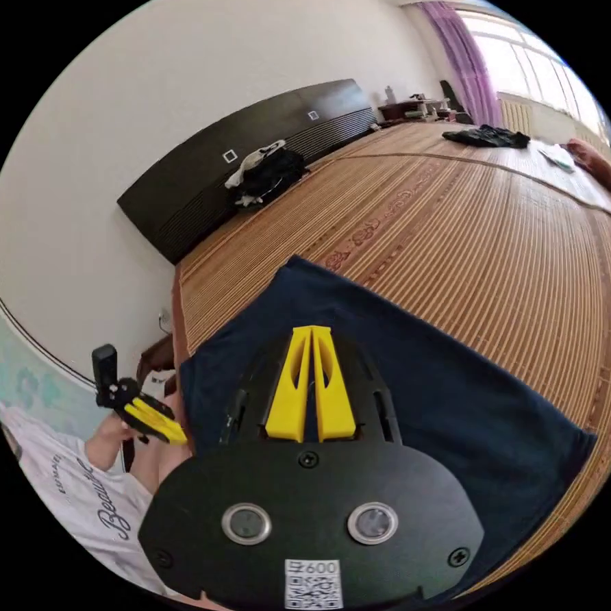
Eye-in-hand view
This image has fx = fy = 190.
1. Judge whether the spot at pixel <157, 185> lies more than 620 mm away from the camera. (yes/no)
Yes.
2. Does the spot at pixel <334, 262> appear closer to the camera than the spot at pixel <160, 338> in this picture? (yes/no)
Yes.
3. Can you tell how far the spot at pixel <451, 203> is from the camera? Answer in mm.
About 343 mm.
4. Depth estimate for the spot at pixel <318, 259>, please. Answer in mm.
About 434 mm.
